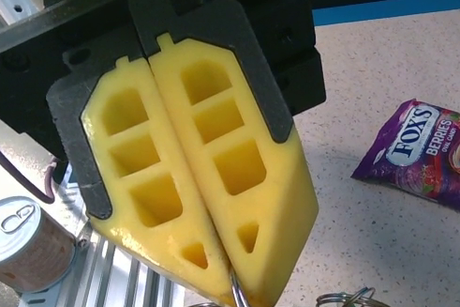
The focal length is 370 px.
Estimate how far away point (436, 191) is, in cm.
36.6
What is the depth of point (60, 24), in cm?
9.6
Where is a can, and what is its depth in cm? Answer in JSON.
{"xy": [20, 246], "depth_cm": 31.6}
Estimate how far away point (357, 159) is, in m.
0.424
